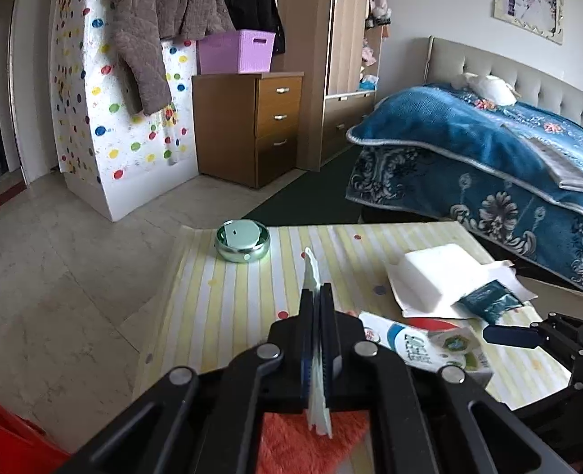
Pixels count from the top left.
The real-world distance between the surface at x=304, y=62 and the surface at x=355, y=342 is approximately 155cm.
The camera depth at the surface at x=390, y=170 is 54cm.
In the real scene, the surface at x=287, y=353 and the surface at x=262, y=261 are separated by 25cm, point to point.
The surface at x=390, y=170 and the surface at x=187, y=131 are 121cm apart.
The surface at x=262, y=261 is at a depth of 33cm.
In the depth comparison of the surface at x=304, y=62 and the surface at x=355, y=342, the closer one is the surface at x=355, y=342.
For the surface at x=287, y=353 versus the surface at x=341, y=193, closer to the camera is the surface at x=287, y=353.
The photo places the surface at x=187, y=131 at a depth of 136cm.
